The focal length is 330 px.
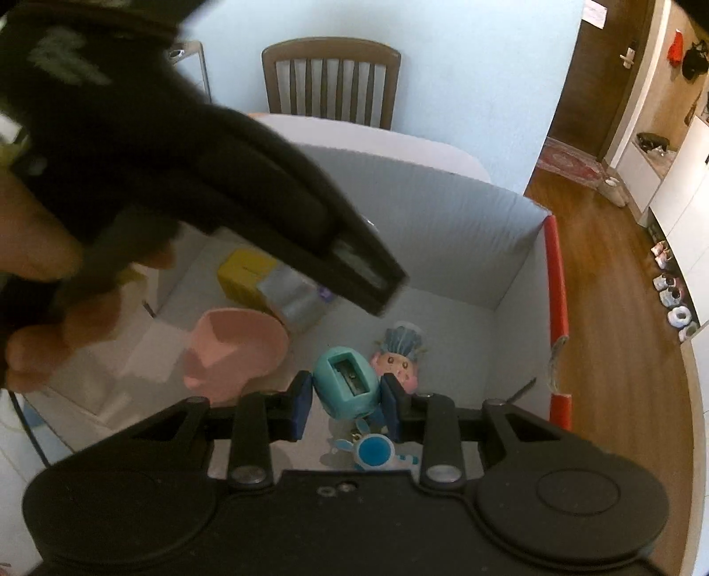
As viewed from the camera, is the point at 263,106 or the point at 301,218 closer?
the point at 301,218

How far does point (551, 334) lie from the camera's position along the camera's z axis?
131 mm

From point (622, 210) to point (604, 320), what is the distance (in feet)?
3.922

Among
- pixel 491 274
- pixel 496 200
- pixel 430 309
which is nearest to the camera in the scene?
pixel 496 200

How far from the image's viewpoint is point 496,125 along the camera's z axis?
909 millimetres

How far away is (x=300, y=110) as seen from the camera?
102.9 centimetres

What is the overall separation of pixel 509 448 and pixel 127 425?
24.4 cm

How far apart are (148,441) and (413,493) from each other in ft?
0.190

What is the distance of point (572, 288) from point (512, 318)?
1402 mm

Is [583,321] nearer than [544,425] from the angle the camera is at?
No

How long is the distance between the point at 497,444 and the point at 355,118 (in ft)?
3.872

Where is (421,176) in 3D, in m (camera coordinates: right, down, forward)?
(0.046, -0.079, 0.192)

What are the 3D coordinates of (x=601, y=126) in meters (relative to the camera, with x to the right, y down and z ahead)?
(2.023, -1.415, 1.753)

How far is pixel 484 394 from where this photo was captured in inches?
8.44

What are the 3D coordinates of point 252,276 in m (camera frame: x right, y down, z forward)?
(-0.069, -0.019, 0.232)

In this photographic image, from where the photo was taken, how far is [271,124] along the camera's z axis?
44.1 centimetres

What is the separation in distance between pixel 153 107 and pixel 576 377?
136.6 centimetres

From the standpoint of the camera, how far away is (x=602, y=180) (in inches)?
68.38

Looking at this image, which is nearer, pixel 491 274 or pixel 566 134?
pixel 491 274

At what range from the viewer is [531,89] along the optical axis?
2.486ft

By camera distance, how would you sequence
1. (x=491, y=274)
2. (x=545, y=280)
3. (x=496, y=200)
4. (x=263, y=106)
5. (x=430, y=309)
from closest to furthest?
(x=545, y=280), (x=496, y=200), (x=491, y=274), (x=430, y=309), (x=263, y=106)

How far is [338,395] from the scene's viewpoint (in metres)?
0.125

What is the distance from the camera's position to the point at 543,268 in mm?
160
